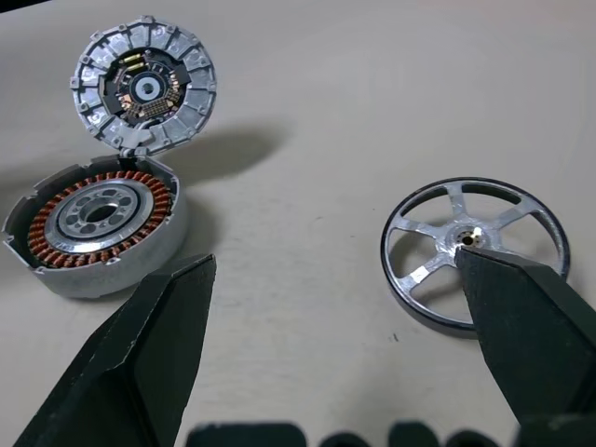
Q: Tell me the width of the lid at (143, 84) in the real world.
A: Somewhere near 0.090m.
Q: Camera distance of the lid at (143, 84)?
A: It's roughly 0.235m from the lens.
